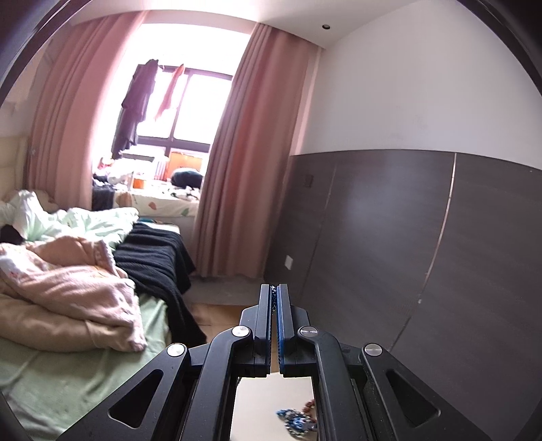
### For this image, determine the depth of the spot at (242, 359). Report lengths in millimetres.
Around 67 mm

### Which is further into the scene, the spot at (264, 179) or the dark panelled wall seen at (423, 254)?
The spot at (264, 179)

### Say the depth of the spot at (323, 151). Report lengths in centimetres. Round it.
Around 131 cm

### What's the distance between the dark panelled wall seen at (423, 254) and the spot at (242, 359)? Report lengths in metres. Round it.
Around 0.77 m

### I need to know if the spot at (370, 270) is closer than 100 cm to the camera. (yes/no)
Yes

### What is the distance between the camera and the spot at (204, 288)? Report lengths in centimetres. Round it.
Around 157 cm

